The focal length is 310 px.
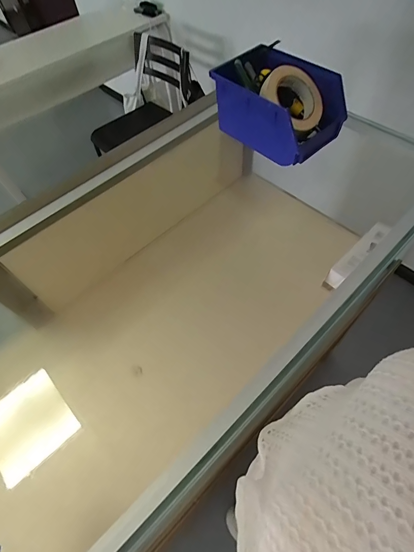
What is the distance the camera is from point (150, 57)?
1.532 metres

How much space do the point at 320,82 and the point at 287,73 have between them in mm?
59

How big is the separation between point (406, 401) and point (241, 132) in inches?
20.37

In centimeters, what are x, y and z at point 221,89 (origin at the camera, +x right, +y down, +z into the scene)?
(2.6, -33.6, 56.8)

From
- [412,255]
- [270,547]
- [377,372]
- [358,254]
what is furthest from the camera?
[412,255]

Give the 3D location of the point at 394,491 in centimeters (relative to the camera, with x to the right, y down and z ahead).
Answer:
(11.5, 13.2, 19.2)

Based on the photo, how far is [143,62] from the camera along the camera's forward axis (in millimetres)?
1570

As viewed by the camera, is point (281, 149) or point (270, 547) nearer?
point (270, 547)

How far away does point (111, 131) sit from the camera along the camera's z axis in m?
1.685

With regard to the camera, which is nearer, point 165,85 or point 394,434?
point 394,434

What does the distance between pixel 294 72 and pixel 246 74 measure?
9.5 centimetres

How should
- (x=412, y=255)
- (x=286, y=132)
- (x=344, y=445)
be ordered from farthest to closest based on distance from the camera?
(x=412, y=255)
(x=286, y=132)
(x=344, y=445)

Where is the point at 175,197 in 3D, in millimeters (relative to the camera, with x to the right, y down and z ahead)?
(-81, -201, 802)

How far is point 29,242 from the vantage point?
2.519 ft

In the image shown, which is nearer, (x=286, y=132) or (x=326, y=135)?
(x=286, y=132)

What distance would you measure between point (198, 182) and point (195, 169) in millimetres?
33

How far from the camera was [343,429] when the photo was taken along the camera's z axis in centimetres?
25.2

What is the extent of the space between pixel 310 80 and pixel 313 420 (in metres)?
0.531

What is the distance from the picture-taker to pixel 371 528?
186 mm

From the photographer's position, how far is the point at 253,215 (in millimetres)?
776

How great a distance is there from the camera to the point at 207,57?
1.493 meters

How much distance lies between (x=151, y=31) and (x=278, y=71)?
1673 mm

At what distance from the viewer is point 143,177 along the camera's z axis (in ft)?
2.562
